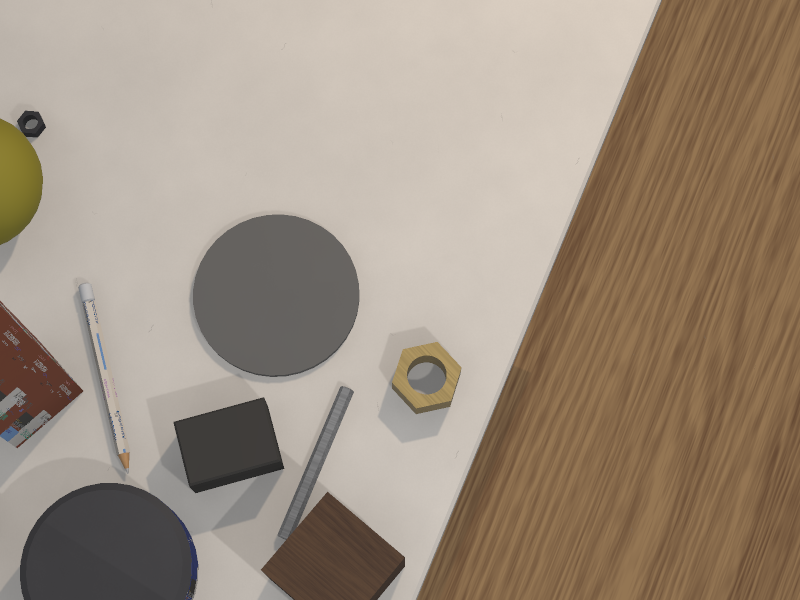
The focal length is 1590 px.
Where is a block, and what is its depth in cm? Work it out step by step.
Position in the image: (228, 445)
Edges: (182, 458), (274, 433)
Span in the image = √((274 - 182)² + (458 - 433)²) = 95 px
Actual span ≈ 4.8 cm
Depth = focal length × actual span / span in the image = 1590 × 4.8 / 95 = 80.3 cm
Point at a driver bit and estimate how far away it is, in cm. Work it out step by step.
Position in the image: (316, 462)
Edges: (283, 538), (347, 388)
Span in the image = √((347 - 283)² + (538 - 388)²) = 163 px
Actual span ≈ 8.4 cm
Depth = focal length × actual span / span in the image = 1590 × 8.4 / 163 = 81.9 cm
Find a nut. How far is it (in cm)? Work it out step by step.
Position in the image: (427, 356)
Edges: (415, 413), (437, 342)
Span in the image = √((437 - 415)² + (413 - 342)²) = 74 px
Actual span ≈ 3.9 cm
Depth = focal length × actual span / span in the image = 1590 × 3.9 / 74 = 83.8 cm
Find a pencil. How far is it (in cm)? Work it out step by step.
Position in the image: (105, 374)
Edges: (84, 283), (128, 473)
Span in the image = √((128 - 84)² + (473 - 283)²) = 195 px
Actual span ≈ 10.5 cm
Depth = focal length × actual span / span in the image = 1590 × 10.5 / 195 = 85.6 cm
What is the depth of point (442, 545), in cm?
154.7
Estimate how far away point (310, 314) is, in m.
0.85
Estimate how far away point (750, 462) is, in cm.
156.7
